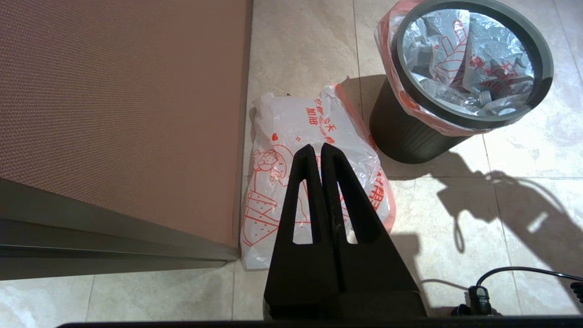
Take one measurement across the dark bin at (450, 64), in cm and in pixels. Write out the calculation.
Real span: about 26.0 cm
Edge pixels: (395, 64), (552, 64)
Apparent span = 552 - 395 = 157 px
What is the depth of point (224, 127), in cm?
56.8
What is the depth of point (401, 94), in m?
0.487
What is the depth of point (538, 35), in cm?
50.1
